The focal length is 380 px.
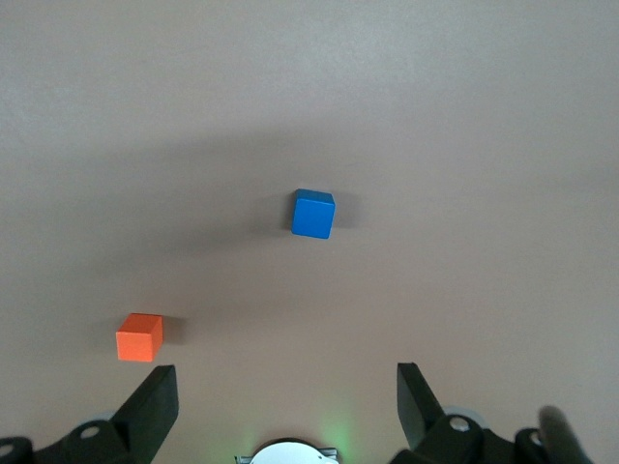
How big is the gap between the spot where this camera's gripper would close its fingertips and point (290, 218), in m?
0.375

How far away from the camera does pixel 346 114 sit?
482 mm

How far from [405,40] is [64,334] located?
65.3cm

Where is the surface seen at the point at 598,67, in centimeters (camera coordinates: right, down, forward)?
(36.4, -21.2, 47.1)

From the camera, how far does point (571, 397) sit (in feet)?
2.188

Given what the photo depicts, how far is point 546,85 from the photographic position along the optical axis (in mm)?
477

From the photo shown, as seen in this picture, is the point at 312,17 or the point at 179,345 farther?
the point at 179,345

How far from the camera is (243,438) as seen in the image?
672 mm

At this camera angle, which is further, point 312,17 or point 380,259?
point 380,259

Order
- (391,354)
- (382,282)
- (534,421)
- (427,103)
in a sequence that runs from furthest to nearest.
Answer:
(534,421), (391,354), (382,282), (427,103)

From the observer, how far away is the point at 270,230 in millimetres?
534

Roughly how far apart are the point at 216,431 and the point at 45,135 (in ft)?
1.782

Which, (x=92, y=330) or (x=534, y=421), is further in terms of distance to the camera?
(x=534, y=421)

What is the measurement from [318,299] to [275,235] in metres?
0.123

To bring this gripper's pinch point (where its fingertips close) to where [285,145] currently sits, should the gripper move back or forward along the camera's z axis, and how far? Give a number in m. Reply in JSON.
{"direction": "forward", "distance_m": 0.330}

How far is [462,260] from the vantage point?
0.562 meters

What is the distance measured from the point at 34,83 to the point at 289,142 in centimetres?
32.0

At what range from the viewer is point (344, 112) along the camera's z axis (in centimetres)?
48.1

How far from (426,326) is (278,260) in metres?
0.263

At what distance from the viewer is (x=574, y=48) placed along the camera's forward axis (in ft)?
1.518

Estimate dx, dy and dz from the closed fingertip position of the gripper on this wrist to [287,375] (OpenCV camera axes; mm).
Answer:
(-30, 178, 462)

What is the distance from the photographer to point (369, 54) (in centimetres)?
45.7

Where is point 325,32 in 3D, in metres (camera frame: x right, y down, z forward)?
(0.016, -0.242, 0.447)

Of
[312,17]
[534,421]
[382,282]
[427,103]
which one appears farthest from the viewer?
[534,421]

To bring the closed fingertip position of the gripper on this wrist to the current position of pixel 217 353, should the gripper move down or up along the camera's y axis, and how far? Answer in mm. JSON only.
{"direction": "down", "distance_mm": 135}

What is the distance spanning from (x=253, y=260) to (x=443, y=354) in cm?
35.3

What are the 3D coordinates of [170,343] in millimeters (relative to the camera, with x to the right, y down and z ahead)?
(-226, 176, 595)
